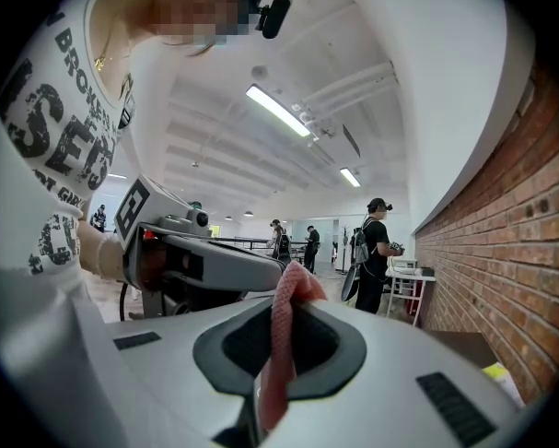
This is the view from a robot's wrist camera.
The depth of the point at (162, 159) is 127.2 in.
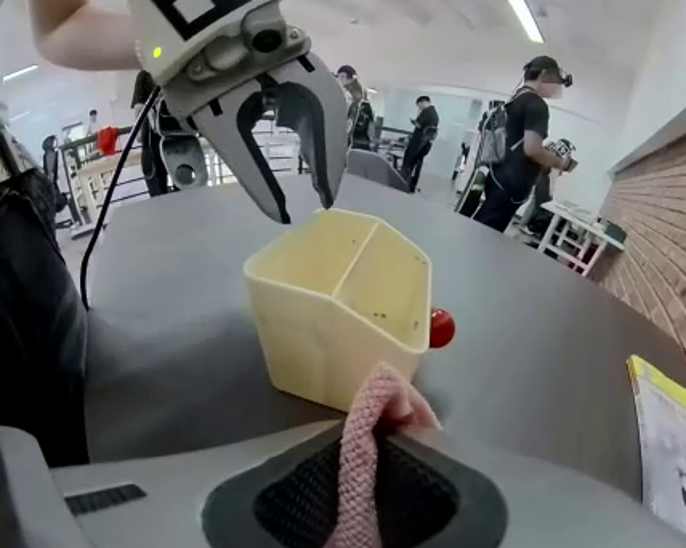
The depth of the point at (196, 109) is 5.3 in.
